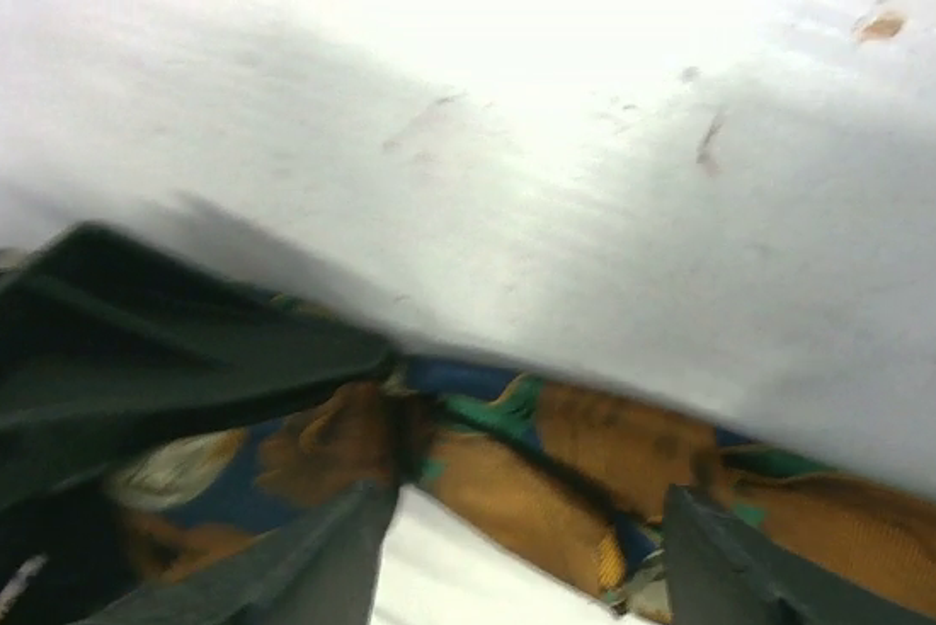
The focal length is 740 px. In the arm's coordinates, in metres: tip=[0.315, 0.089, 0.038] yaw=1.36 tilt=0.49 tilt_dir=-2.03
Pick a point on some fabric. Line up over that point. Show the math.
Fabric: at (552, 458)
Going straight down, the gripper lands at: (571, 421)
Error right in the image ≈ -0.003 m
Error up in the image ≈ -0.013 m
Image right, in the arm's axes = (cos(yaw), sin(yaw)) = (cos(1.36), sin(1.36)) = (0.209, 0.978)
Image up, in the arm's axes = (-sin(yaw), cos(yaw)) = (-0.978, 0.209)
Move = error right · image right + error up · image up = -0.003 · (0.209, 0.978) + (-0.013) · (-0.978, 0.209) = (0.012, -0.006) m
New position = tip + move = (0.315, 0.089) + (0.012, -0.006) = (0.327, 0.083) m
Length of the move = √(0.012² + (-0.006)²) = 0.013 m
Already lined up (within 0.02 m)? 0.013 < 0.02, so yes
